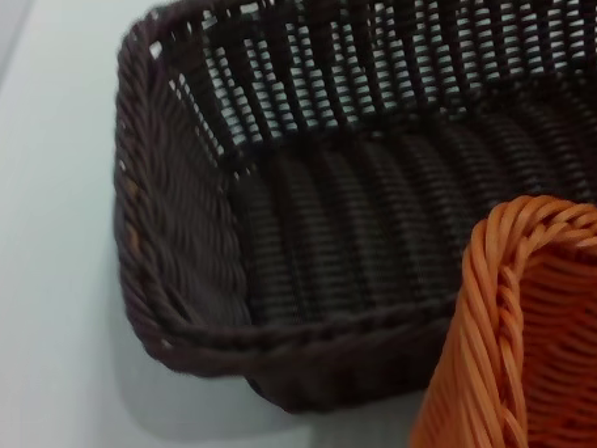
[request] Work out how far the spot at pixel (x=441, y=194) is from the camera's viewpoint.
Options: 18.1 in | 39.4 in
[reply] 18.1 in
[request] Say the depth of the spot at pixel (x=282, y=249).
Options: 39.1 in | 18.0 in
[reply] 18.0 in
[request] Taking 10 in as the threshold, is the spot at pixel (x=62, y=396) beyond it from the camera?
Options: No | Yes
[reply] Yes
